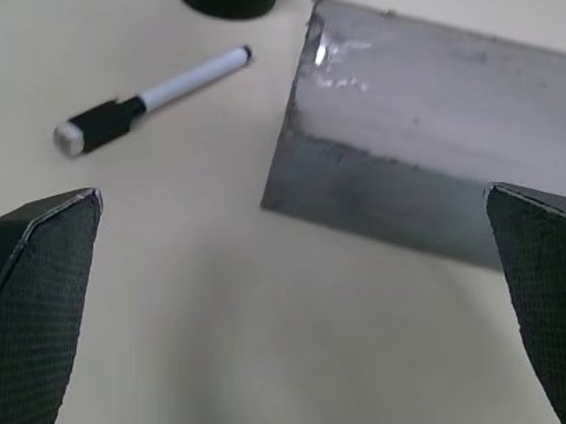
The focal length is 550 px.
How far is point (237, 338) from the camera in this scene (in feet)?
0.575

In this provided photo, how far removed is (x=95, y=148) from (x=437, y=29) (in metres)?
0.167

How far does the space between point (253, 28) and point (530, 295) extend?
0.784 feet

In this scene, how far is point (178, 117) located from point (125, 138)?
27 millimetres

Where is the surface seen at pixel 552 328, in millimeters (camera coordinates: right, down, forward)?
(39, 17, 84)

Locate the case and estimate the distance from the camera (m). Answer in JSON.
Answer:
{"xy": [452, 150], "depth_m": 0.258}

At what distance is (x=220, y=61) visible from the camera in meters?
0.257

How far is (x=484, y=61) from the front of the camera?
10.50 inches

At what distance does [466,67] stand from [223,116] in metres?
0.121

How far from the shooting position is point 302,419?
0.163 m

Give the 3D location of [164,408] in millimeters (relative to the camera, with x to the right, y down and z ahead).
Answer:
(-34, 55, 157)

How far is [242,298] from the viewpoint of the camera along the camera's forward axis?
185 millimetres

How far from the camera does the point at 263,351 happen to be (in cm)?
17.4

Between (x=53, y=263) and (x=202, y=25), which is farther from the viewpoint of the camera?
(x=202, y=25)

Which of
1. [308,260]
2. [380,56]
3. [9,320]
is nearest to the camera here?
[9,320]

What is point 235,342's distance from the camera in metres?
0.174

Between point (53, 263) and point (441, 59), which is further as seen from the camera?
point (441, 59)

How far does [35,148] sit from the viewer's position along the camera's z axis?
8.31 inches
